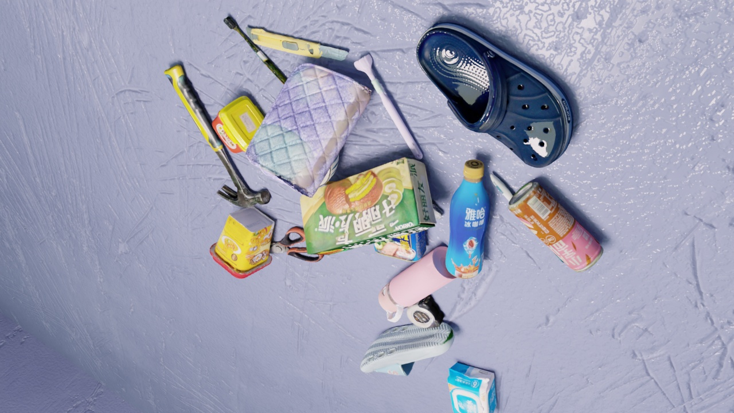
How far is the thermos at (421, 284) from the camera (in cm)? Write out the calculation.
Edges: (378, 300), (447, 249)
Real size across the view ≈ 16.5 cm
Size in the image = sqrt((447 - 378)^2 + (300 - 249)^2) = 86 px
Focal length ≈ 530 px
Depth = focal length * real size / size in the image = 530 * 16.5 / 86 = 101.7 cm
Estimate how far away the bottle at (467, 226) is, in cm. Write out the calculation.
Edges: (475, 159), (462, 278)
Real size across the view ≈ 19.6 cm
Size in the image = sqrt((475 - 462)^2 + (278 - 159)^2) = 120 px
Depth = focal length * real size / size in the image = 530 * 19.6 / 120 = 86.6 cm
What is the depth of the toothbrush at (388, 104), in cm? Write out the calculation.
Edges: (362, 56), (417, 159)
Real size across the view ≈ 18.6 cm
Size in the image = sqrt((417 - 362)^2 + (159 - 56)^2) = 117 px
Depth = focal length * real size / size in the image = 530 * 18.6 / 117 = 84.3 cm
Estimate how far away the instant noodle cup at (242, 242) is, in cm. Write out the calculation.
Edges: (264, 213), (229, 273)
Real size across the view ≈ 15.3 cm
Size in the image = sqrt((264 - 229)^2 + (273 - 213)^2) = 69 px
Depth = focal length * real size / size in the image = 530 * 15.3 / 69 = 117.5 cm
